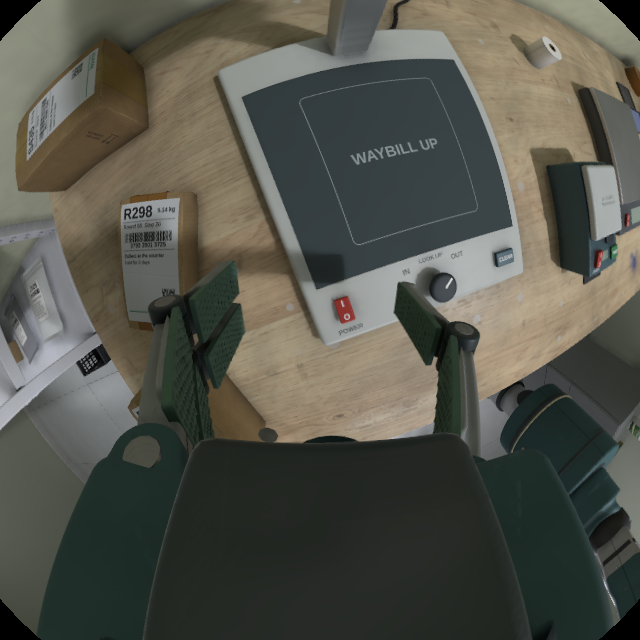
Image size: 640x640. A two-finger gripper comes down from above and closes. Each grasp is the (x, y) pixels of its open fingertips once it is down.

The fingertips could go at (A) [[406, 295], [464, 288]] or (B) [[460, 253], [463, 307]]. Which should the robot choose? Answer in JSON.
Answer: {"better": "A", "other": "misses"}

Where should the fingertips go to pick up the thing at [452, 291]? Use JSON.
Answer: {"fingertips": [[426, 306], [447, 262]]}

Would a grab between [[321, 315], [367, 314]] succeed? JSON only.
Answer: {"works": true}

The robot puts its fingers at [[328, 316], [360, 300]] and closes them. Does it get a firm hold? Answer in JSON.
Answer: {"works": true}

